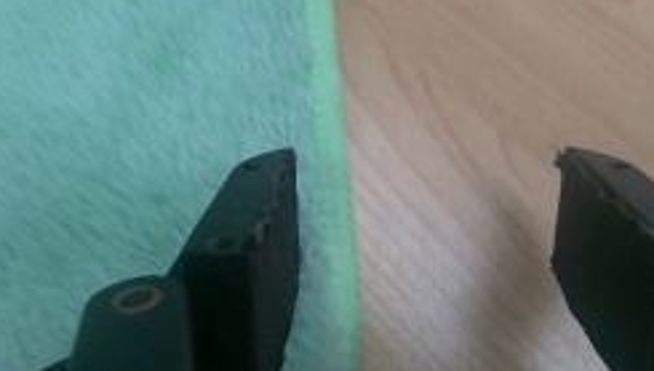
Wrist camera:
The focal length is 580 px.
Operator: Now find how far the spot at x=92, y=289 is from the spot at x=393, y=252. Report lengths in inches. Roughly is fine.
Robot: 2 in
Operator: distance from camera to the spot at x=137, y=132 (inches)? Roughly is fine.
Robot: 5 in
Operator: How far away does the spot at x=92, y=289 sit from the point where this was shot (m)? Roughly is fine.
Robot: 0.11 m
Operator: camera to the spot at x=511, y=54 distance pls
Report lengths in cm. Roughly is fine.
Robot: 13 cm
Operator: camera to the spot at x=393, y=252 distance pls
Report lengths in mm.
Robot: 114 mm
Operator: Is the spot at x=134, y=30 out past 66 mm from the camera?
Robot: Yep
